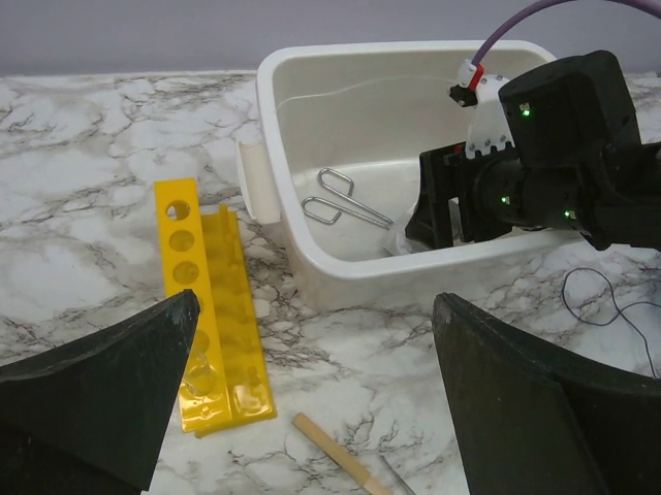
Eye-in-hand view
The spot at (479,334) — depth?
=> It's about 10.1 centimetres away.
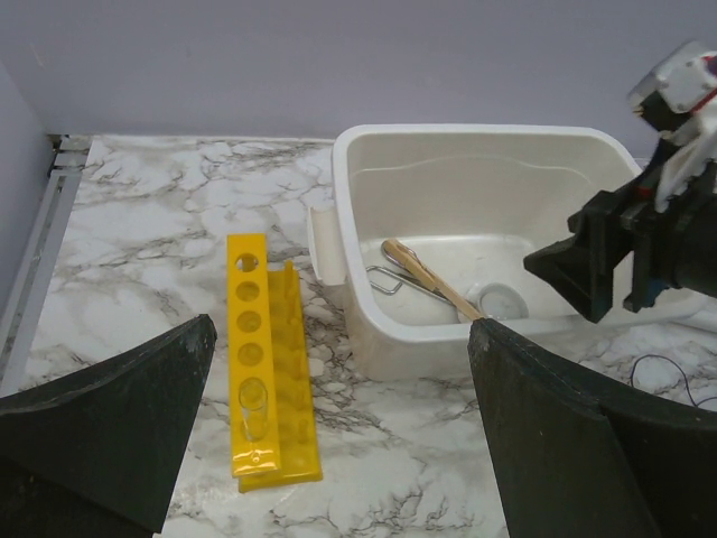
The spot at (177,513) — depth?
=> It's about 39.5 centimetres away.
